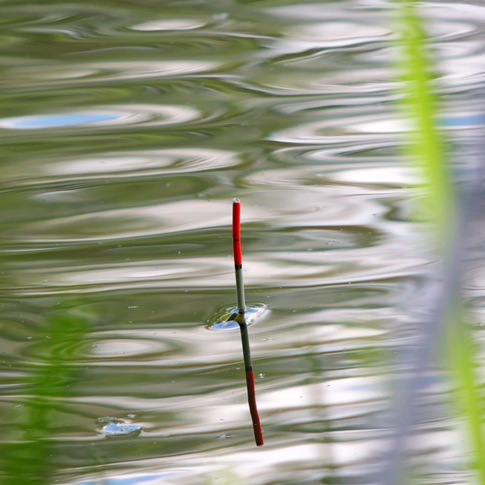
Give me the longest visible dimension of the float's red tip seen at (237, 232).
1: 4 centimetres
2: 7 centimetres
1
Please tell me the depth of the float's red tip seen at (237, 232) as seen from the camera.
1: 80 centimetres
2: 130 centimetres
1
